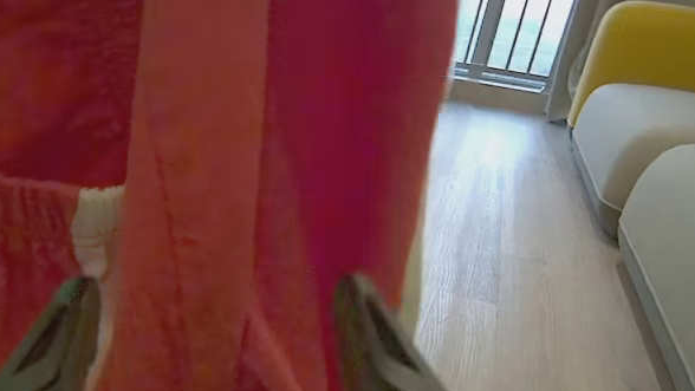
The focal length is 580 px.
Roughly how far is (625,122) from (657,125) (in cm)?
18.9

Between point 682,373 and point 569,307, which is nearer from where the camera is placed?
point 682,373

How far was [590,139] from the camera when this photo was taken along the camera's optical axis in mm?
2318

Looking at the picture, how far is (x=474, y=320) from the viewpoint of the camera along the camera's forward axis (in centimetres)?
130.0

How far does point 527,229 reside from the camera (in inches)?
72.87

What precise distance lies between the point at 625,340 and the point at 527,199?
847mm

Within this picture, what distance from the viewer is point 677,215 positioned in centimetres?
131.9

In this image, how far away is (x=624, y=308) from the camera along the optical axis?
1487 millimetres

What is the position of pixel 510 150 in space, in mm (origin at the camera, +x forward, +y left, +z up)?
(2727, -671, 192)

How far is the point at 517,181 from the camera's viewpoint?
7.596 feet

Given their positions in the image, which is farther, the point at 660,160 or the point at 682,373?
the point at 660,160

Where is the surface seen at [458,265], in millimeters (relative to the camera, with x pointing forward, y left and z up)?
(1539, -260, -172)

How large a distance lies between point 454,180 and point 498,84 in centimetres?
169.8

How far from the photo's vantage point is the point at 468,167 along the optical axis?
241.1cm

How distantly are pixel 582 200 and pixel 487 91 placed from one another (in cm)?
163.5

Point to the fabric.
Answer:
(212, 67)

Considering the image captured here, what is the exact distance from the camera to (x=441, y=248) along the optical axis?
1.62 metres
